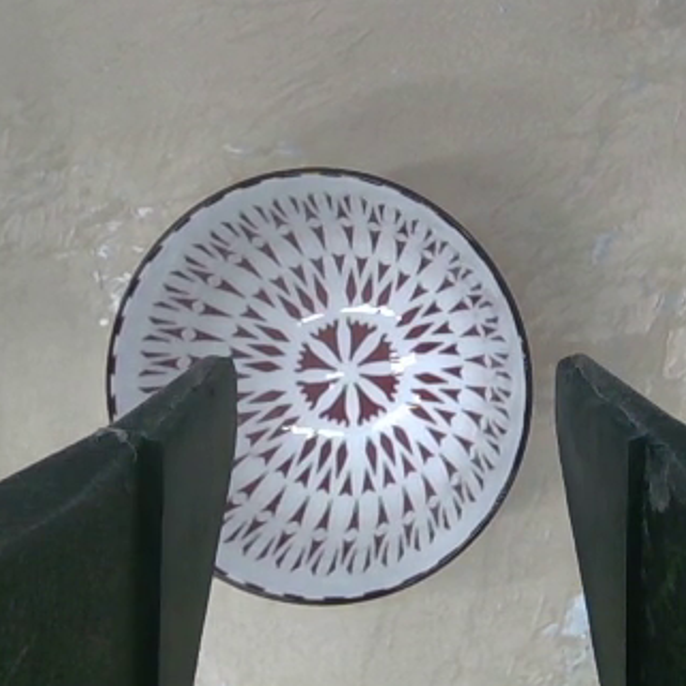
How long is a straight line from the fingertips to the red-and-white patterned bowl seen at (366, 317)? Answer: 11.4 cm.
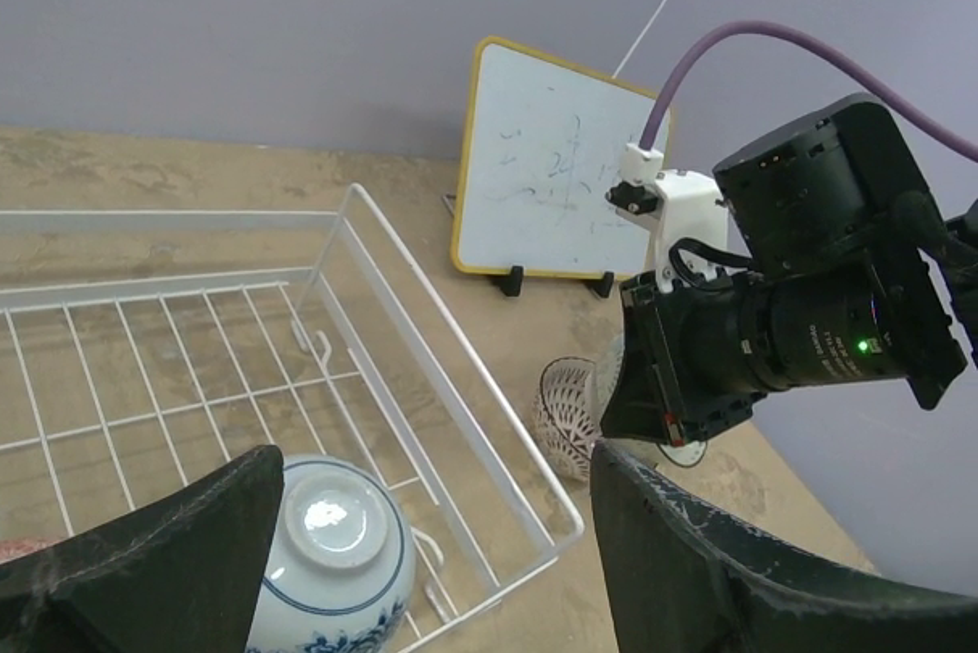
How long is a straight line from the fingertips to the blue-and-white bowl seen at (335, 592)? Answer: 15.3 cm.
